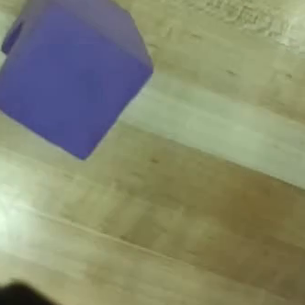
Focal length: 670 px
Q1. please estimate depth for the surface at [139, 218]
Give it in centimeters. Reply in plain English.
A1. The surface at [139, 218] appears at a camera distance of 30.8 centimeters.

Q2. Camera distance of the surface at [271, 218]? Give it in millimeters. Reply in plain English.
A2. Relative to the camera, the surface at [271, 218] sits at a depth of 313 millimeters.

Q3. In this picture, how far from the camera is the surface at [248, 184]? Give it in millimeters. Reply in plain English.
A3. The range from the camera to the surface at [248, 184] is 306 millimeters.

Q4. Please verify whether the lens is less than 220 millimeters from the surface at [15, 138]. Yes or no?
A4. No

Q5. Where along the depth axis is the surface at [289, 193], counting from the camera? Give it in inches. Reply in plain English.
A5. The camera sees the surface at [289, 193] at a depth of 12.2 inches.

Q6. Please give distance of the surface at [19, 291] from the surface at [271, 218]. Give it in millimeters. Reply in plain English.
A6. The actual distance between the surface at [19, 291] and the surface at [271, 218] is close to 228 millimeters.

